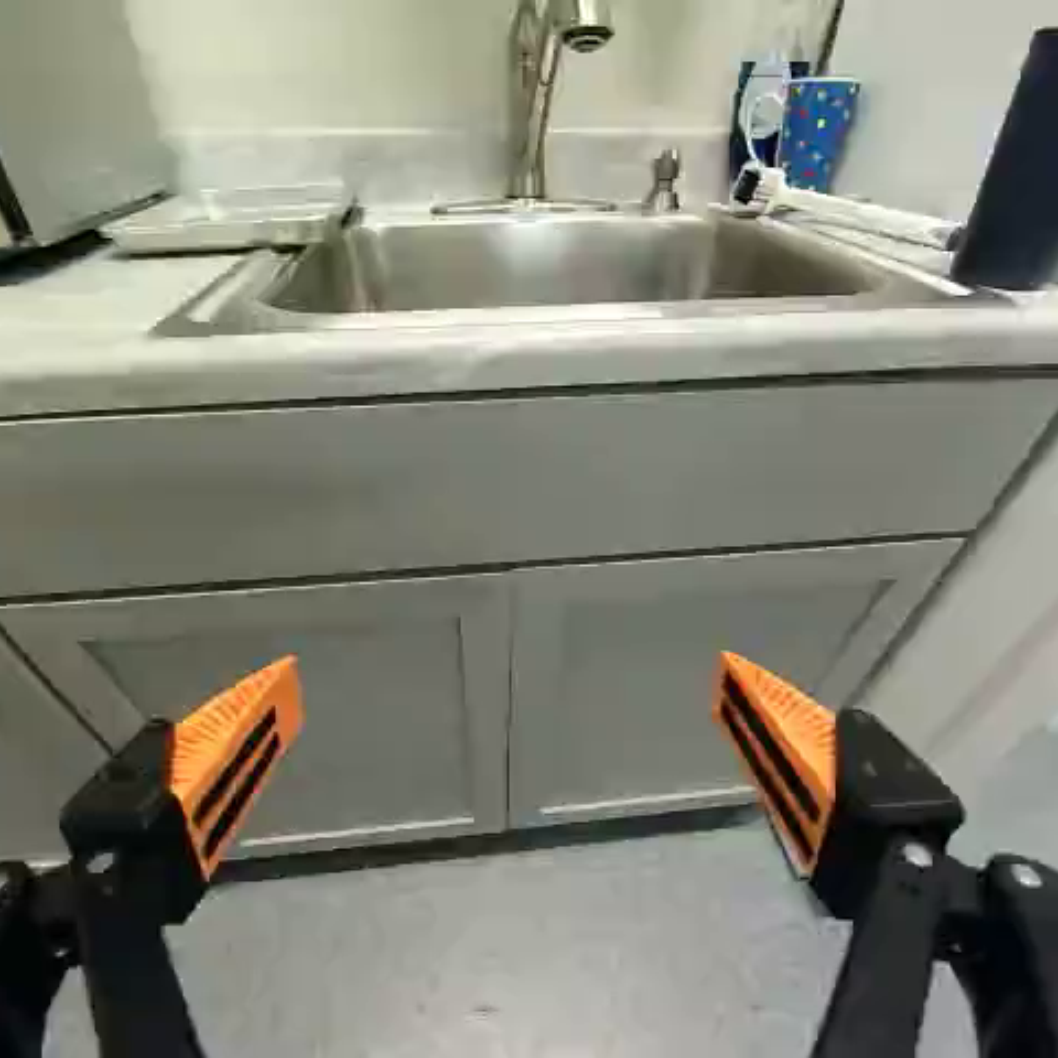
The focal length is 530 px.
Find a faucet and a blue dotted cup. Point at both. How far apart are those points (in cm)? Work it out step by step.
Faucet: pixel (538, 100), depth ≈ 65.2 cm
Blue dotted cup: pixel (818, 133), depth ≈ 64.4 cm
Difference in the image plane ≈ 35.1 cm
Depth difference = 65.2 - 64.4 = 0.8 cm
Total distance = √(difference in the image plane² + depth difference²) = √(35.1² + 0.8²) = 35.1 cm
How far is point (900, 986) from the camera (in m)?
0.082
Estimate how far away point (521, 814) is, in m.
0.778
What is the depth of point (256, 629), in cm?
47.9
